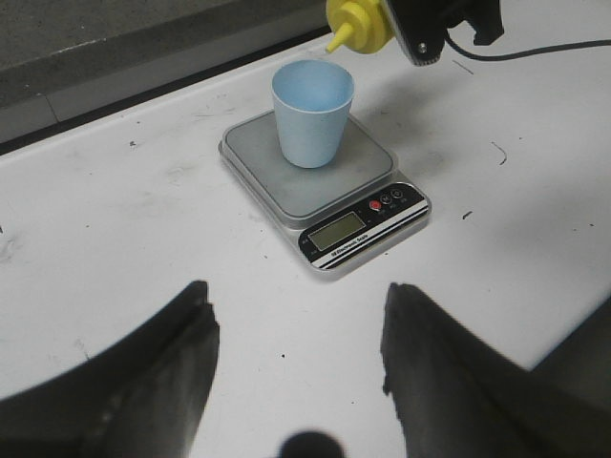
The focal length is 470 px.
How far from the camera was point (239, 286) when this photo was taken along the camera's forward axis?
42.4cm

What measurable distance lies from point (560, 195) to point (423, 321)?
1.594 feet

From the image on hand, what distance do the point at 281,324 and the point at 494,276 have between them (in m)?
0.205

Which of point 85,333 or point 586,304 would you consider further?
point 586,304

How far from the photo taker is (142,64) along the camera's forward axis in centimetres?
54.2

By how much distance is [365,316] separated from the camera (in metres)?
0.410

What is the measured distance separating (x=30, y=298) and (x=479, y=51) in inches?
25.00

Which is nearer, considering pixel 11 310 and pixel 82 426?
pixel 82 426

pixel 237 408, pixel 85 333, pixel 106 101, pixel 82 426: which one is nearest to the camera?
pixel 82 426

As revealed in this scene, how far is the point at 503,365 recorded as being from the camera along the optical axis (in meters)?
0.079

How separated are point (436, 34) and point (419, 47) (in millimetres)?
14

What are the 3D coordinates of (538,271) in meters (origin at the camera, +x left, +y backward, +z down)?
(-0.220, -0.446, 0.060)

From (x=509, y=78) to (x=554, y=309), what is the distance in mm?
348

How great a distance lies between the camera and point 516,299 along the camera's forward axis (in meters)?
0.427

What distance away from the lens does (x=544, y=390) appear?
0.073m

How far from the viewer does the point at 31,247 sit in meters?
0.441

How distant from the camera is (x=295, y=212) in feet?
1.425

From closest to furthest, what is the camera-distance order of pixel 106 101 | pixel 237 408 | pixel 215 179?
pixel 237 408 < pixel 215 179 < pixel 106 101

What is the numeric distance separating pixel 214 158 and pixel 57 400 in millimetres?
469

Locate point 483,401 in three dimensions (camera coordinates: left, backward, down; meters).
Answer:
(-0.027, -0.072, 0.030)

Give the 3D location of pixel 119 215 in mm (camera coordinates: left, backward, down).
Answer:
(186, -469, 7)

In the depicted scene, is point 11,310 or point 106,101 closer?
point 11,310

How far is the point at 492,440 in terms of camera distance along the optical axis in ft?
0.228
